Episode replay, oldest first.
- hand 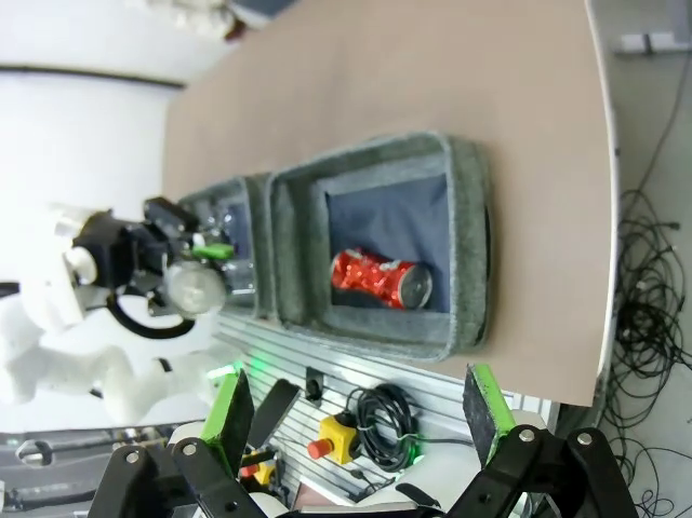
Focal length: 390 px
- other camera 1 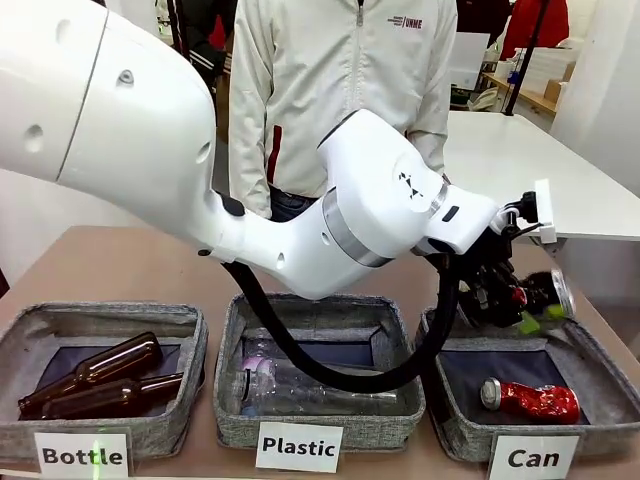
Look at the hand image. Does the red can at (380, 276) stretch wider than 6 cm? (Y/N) N
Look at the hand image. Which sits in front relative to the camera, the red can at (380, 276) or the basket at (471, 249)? The basket
